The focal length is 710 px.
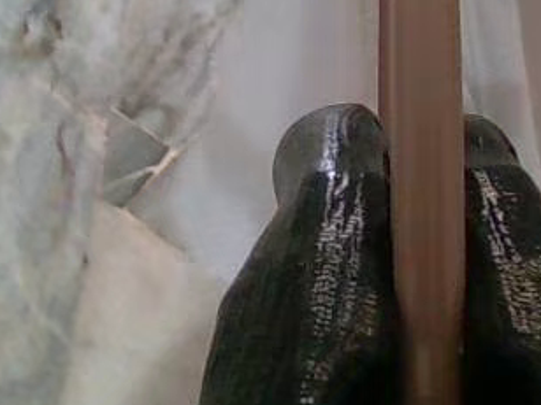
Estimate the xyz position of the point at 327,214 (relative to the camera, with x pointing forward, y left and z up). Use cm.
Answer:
(6.6, -0.5, -0.1)

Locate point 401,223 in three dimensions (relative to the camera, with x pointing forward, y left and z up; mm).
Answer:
(65, -12, -2)

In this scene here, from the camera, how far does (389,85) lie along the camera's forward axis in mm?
68

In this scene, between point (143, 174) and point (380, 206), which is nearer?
point (380, 206)

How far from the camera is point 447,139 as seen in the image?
65 mm

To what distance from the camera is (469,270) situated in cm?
6.3

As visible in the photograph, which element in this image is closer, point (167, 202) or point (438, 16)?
point (438, 16)

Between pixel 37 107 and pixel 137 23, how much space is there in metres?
0.179

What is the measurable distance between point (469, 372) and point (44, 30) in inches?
41.51

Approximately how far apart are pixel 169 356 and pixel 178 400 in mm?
48

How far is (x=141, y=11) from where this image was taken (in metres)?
1.035

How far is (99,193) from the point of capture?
0.925 metres

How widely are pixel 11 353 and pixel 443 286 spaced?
2.831 ft

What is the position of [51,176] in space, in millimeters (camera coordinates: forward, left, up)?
(939, 270, 35)

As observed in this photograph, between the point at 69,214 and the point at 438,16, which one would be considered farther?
the point at 69,214

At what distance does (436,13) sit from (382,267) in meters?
0.024

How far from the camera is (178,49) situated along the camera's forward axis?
1005 mm

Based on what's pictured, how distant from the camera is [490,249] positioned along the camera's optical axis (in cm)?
6.3

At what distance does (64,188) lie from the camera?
93.2 centimetres

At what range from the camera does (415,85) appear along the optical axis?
66 millimetres

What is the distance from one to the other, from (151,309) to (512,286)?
827 millimetres
